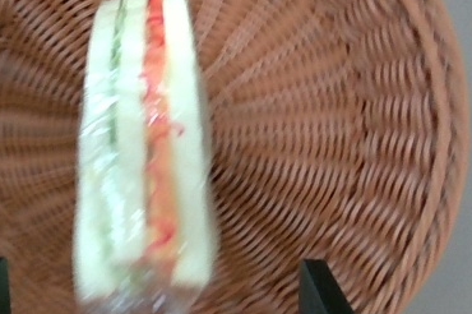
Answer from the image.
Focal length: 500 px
> In the camera image, which side of the basket at (357, 52) is the gripper on: left or right?
left
> Would moving the sandwich left or right bring it to the horizontal centre of the image?
right
> Should the gripper move up or down in the image if it needs to get closer to the sandwich?
up
> vertically in the picture, does the basket at (357, 52) go down or up to reach the sandwich?
down
